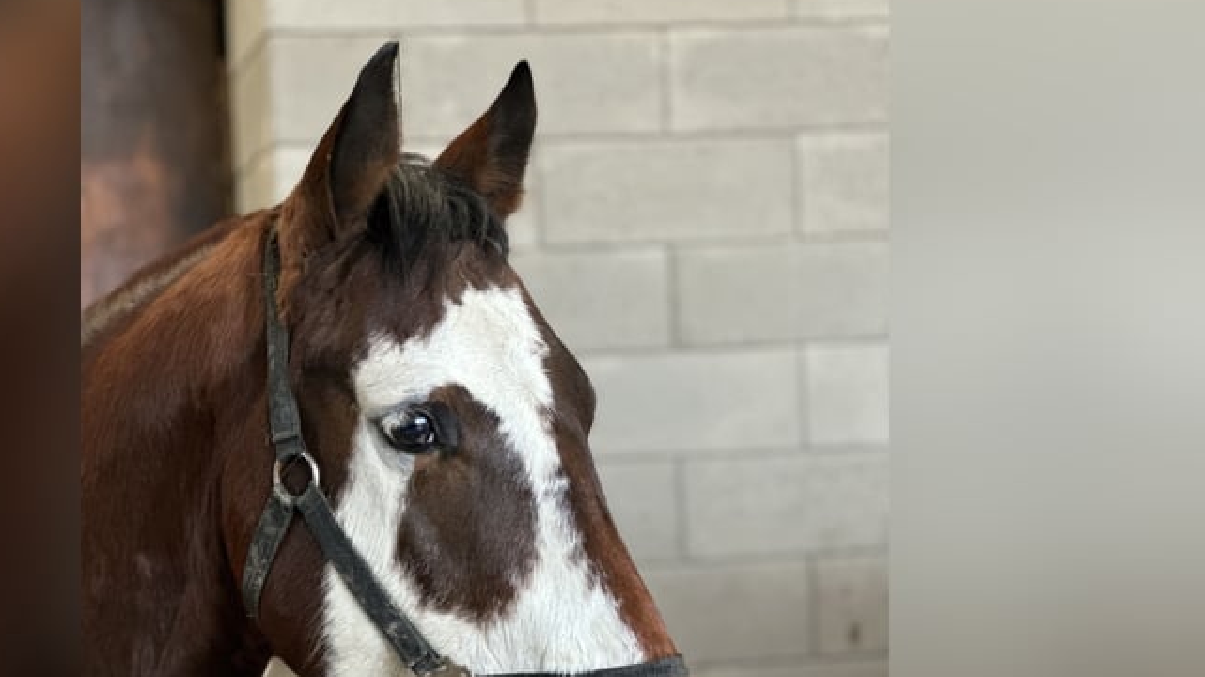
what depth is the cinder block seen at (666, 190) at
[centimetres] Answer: about 319.9 cm
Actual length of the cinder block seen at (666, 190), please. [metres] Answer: about 0.390 m
